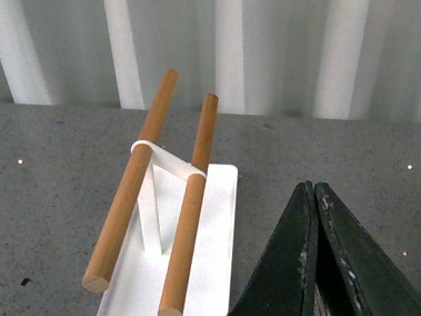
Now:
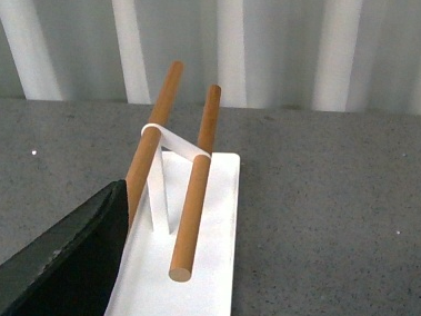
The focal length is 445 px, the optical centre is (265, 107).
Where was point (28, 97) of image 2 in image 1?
[16, 101]
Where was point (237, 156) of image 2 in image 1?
[234, 168]
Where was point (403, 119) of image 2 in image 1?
[409, 128]
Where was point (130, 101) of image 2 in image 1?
[123, 106]
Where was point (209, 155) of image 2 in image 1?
[204, 173]
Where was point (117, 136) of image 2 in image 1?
[108, 144]
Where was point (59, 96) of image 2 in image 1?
[49, 100]
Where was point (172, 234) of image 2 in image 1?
[164, 255]
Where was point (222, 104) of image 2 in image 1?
[220, 110]
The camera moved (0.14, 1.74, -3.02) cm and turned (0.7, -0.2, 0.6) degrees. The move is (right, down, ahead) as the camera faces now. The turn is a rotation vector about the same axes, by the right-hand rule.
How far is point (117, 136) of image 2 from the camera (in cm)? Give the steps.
In image 1: (108, 144)
Lens distortion: small
Without the rotation = (108, 144) rotated by (-0.7, 0.2, -0.6) degrees = (110, 151)
Shift in y = 151 - 136 = 15 px
Pixels from centre = 151 - 107 = 44 px
Depth = (focal length · move down - pixels from centre · move ahead) / shift = (445 · 1.74 - 44 · (-3.02)) / 15 = (774.3 - (-132.88)) / 15 = 907.18 / 15 = 60.5 cm
